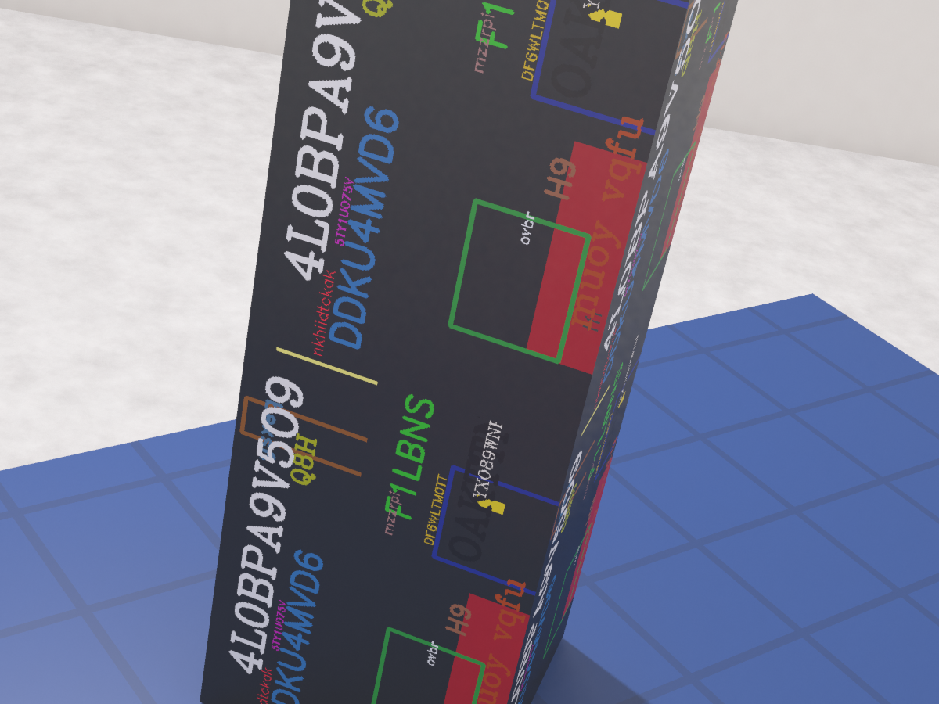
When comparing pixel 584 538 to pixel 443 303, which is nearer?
pixel 443 303

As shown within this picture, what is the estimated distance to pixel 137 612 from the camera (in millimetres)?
374

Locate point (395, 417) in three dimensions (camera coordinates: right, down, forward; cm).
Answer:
(-1.4, 1.3, 30.0)

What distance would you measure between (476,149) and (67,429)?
1654 mm

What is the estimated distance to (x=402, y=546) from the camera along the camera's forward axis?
0.313m

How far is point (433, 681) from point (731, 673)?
10.2cm

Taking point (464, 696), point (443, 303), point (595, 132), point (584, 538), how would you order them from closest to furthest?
point (595, 132), point (443, 303), point (464, 696), point (584, 538)

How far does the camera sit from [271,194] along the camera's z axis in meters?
0.288

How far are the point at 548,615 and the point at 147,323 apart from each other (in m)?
1.810

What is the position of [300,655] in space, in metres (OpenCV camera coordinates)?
(-0.036, 0.066, 0.335)

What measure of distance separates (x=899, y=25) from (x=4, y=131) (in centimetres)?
172.2

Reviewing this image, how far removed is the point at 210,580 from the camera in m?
0.389

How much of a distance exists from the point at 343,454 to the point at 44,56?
2707 millimetres

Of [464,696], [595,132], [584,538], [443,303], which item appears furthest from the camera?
[584,538]

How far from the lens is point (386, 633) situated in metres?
0.324

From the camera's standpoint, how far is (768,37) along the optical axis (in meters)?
3.078

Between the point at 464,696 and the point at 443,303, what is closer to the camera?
the point at 443,303

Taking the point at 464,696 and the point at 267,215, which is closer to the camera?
the point at 267,215

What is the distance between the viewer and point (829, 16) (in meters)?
3.060

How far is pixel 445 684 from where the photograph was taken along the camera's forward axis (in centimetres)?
32.5

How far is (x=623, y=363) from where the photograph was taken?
325 mm

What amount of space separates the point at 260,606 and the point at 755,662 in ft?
0.456

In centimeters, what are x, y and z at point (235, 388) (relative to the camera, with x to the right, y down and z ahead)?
(-30.1, 4.7, 199.3)
